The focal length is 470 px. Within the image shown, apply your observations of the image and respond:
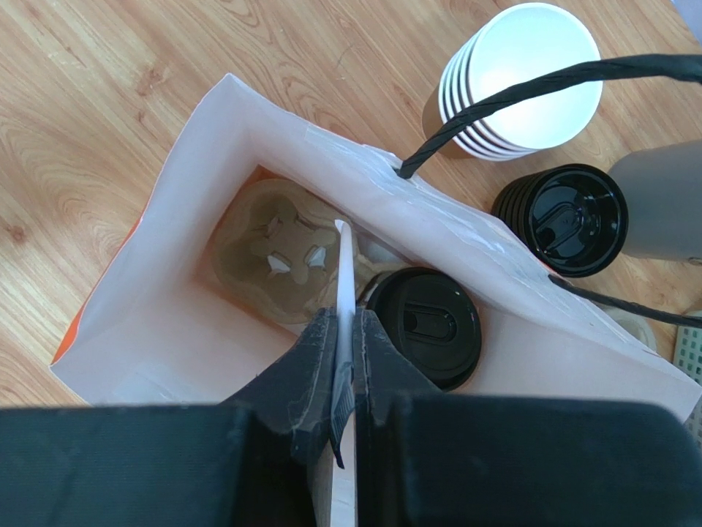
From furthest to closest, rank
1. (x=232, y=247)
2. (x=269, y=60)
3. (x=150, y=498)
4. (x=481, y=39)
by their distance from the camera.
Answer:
(x=269, y=60) → (x=232, y=247) → (x=481, y=39) → (x=150, y=498)

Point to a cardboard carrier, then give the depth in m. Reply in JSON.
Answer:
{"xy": [279, 255], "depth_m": 0.418}

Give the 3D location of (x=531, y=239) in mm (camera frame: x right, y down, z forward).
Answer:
(141, -18, 368)

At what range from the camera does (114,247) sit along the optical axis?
0.399m

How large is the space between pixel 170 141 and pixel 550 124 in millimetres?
298

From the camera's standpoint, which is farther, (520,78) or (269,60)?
(269,60)

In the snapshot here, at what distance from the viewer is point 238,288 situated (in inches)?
15.42

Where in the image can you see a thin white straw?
(345, 264)

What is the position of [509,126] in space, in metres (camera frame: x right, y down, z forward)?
(0.097, -0.084, 0.291)

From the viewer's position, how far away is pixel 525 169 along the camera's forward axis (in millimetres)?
444

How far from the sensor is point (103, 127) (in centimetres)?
39.0

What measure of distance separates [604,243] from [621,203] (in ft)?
0.110

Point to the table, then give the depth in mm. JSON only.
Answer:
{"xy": [24, 132], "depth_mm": 381}

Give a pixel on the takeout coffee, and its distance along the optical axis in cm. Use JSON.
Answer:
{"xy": [427, 326], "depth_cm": 31.8}

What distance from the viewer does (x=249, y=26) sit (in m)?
0.400

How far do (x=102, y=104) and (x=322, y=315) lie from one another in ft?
1.172

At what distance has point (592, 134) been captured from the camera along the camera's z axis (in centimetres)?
45.1

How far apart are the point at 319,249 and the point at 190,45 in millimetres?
205

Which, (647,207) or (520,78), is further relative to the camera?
(647,207)

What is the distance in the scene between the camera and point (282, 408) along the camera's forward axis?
74 mm

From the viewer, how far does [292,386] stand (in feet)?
0.272

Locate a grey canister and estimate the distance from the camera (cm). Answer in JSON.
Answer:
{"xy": [700, 198], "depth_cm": 34.4}
